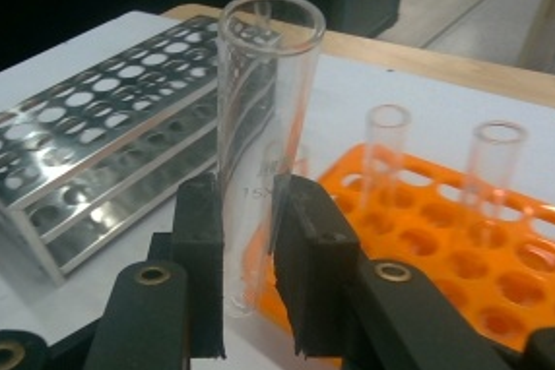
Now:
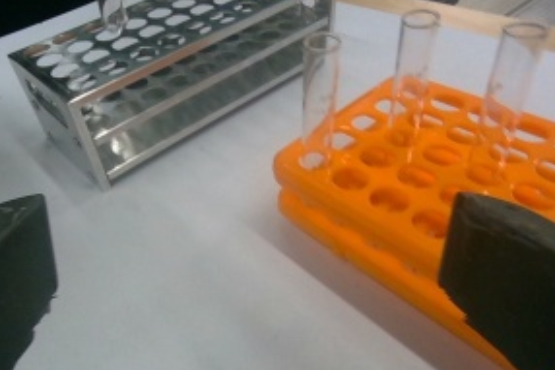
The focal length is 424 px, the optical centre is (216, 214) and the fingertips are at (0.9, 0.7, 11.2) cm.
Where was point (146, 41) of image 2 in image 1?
[93, 121]
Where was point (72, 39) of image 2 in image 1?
[10, 121]
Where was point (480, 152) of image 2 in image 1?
[459, 236]
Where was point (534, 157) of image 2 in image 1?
[513, 239]
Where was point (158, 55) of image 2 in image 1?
[106, 139]
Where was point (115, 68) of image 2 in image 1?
[60, 157]
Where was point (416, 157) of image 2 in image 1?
[393, 247]
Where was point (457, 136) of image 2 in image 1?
[432, 217]
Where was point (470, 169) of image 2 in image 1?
[451, 258]
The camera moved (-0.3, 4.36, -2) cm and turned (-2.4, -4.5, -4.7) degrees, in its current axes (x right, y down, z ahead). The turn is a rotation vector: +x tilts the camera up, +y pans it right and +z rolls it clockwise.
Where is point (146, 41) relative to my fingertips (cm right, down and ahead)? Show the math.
Match in image 1: (93, 121)
Lens distortion: small
Without the rotation = (93, 121) rotated by (2.4, 4.5, 4.7) degrees = (136, 96)
Disparity in y = 96 - 41 = 55 px
Pixels from centre = 96 - 214 = -118 px
Depth = (focal length * move down - pixels from centre * move ahead) / disparity = (424 * 4.36 - (-118) * (-2)) / 55 = (1848.64 - 236) / 55 = 1612.64 / 55 = 29.3 cm
Right of the camera ≈ -4.9 cm
Down from the camera ≈ -12.1 cm
From the fingertips = (right, down, depth) - fingertips = (-4.9, -12.1, 29.3) - (0.9, 0.7, 11.2) = (-5.8, -12.8, 18.1) cm
Is that point where the fingertips would close? no
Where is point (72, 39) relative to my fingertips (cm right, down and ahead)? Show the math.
Match in image 1: (10, 121)
Lens distortion: small
Without the rotation = (10, 121) rotated by (2.4, 4.5, 4.7) degrees = (56, 91)
Disparity in y = 91 - 39 = 52 px
Pixels from centre = 91 - 214 = -123 px
Depth = (focal length * move down - pixels from centre * move ahead) / disparity = (424 * 4.36 - (-123) * (-2)) / 52 = (1848.64 - 246) / 52 = 1602.64 / 52 = 30.8 cm
Right of the camera ≈ -10.5 cm
Down from the camera ≈ -12.9 cm
From the fingertips = (right, down, depth) - fingertips = (-10.5, -12.9, 30.8) - (0.9, 0.7, 11.2) = (-11.4, -13.6, 19.6) cm
Is that point where the fingertips would close? no
